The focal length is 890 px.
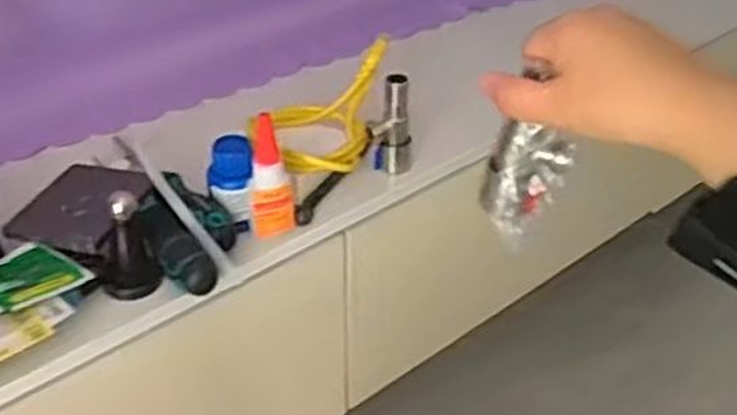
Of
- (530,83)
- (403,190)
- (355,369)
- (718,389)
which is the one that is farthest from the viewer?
(718,389)

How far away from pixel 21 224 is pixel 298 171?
0.689 ft

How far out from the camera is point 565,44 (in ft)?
1.469

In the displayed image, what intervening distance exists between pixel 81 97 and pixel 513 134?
0.444 m

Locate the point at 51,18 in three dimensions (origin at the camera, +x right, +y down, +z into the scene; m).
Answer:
(-0.257, -0.153, 0.727)

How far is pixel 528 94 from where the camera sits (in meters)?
0.465

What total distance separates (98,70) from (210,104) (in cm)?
12.1

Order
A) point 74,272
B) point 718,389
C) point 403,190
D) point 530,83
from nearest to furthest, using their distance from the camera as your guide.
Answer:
point 530,83 < point 74,272 < point 403,190 < point 718,389

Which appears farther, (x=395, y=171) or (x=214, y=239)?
(x=395, y=171)

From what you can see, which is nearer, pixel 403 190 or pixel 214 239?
pixel 214 239

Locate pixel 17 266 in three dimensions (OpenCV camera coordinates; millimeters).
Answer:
(-245, 41, 626)

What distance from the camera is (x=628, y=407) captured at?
3.525ft

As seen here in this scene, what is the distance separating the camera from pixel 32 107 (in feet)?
2.495

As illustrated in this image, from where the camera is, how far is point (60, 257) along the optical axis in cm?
63.0

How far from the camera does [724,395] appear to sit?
102.1 centimetres

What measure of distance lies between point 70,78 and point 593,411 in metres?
0.715

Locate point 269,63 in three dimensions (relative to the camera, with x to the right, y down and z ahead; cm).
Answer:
(-10.0, -14.6, 90.4)

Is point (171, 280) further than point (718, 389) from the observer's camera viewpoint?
No

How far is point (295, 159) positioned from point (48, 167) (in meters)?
0.230

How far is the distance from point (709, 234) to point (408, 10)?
0.609 m

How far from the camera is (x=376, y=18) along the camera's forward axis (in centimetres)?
97.3

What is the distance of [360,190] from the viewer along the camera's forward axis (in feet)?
2.467

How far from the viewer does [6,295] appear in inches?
23.21
